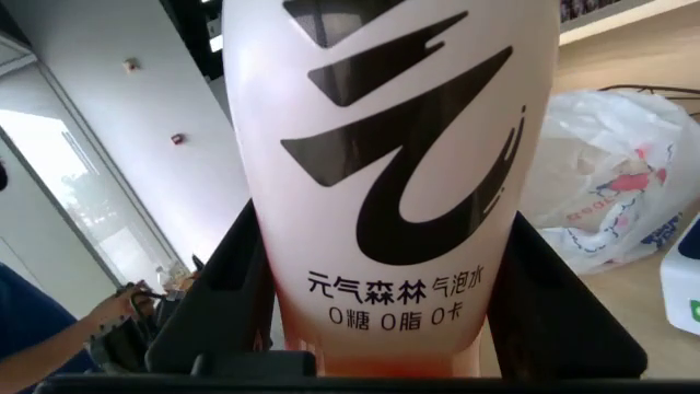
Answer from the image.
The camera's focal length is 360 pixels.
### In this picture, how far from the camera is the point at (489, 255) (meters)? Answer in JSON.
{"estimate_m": 0.078}

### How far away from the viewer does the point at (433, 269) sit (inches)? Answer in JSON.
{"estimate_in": 2.9}

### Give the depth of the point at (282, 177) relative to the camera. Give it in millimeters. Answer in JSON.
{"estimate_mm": 68}

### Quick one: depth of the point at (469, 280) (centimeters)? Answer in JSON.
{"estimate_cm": 7.8}

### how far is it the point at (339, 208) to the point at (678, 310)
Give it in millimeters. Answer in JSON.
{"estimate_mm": 286}

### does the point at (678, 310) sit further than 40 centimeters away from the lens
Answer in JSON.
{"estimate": false}

